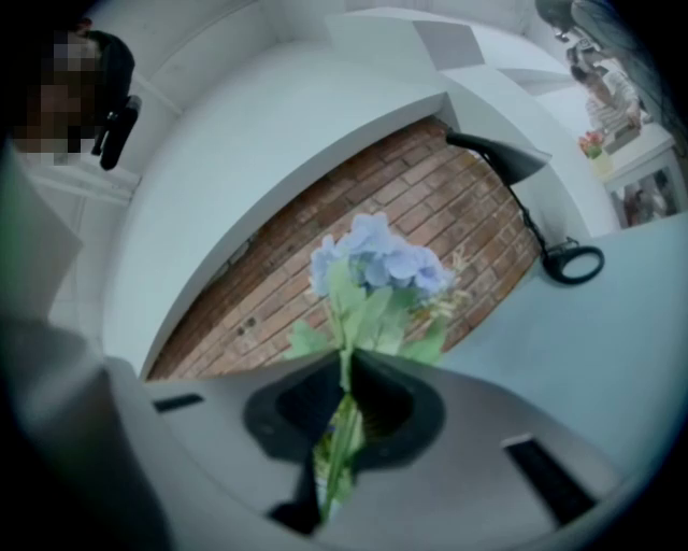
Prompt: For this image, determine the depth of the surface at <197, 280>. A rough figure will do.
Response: 18 inches

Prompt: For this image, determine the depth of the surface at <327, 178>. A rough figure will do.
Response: 20 inches

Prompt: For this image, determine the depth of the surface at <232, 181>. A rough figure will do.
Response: 16 inches

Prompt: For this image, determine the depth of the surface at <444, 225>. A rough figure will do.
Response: 17 inches

